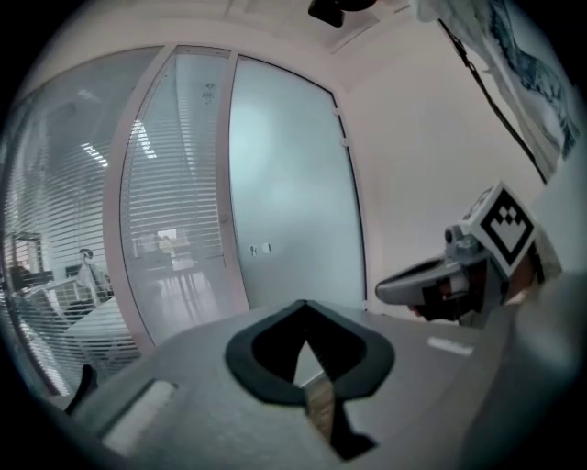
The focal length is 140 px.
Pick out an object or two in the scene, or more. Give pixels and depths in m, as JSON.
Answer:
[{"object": "door", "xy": [284, 183], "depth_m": 0.630}]

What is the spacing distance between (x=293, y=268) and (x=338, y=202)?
1.550 feet

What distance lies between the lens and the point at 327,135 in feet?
2.583

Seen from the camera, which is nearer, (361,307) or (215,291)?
(215,291)

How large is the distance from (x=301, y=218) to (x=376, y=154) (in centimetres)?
78.0

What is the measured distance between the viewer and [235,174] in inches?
20.27

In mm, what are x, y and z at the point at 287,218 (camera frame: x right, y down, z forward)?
(-46, -74, 633)

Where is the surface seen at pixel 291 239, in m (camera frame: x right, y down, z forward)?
(-0.029, 0.024, 0.641)

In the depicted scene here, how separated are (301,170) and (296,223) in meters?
0.282

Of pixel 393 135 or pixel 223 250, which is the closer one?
pixel 223 250

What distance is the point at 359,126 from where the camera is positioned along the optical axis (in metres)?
0.879

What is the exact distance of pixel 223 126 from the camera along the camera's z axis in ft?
1.466

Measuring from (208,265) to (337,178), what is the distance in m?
0.819

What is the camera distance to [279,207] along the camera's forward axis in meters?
0.614

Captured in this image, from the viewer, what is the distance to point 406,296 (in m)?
0.115

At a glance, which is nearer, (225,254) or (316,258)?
(225,254)

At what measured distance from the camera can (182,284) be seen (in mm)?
374

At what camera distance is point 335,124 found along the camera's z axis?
0.833 meters
